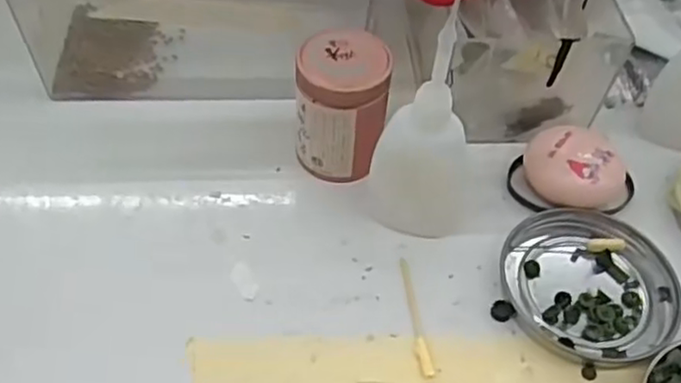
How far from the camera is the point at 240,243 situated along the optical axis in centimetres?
32.7

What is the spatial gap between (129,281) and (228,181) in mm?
71

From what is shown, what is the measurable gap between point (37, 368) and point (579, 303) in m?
0.236

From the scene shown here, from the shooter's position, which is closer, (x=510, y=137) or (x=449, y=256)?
(x=449, y=256)

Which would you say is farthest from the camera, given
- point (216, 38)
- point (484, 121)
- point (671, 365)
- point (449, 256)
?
point (216, 38)

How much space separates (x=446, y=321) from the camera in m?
0.305

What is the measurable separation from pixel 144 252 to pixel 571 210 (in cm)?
20.7

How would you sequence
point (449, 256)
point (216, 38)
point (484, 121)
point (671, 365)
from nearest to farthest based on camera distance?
point (671, 365)
point (449, 256)
point (484, 121)
point (216, 38)

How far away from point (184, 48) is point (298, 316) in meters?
0.189

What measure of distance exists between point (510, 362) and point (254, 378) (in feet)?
0.358

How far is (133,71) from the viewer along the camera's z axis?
392 millimetres

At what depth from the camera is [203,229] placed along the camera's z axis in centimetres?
33.2

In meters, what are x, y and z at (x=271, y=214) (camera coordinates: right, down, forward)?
(-0.034, 0.011, 0.337)

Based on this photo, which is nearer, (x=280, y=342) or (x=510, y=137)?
(x=280, y=342)

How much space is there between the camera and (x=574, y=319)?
0.307 meters

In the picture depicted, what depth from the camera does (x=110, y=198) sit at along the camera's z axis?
13.41 inches

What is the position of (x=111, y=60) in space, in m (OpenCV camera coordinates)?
(-0.132, -0.075, 0.396)

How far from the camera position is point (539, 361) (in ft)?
0.963

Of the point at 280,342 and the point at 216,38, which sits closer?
the point at 280,342

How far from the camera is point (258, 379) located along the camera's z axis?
0.284m

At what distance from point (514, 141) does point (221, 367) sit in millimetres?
197

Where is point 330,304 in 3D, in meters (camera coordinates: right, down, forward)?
(-0.004, 0.050, 0.308)

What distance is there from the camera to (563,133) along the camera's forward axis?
35.1cm
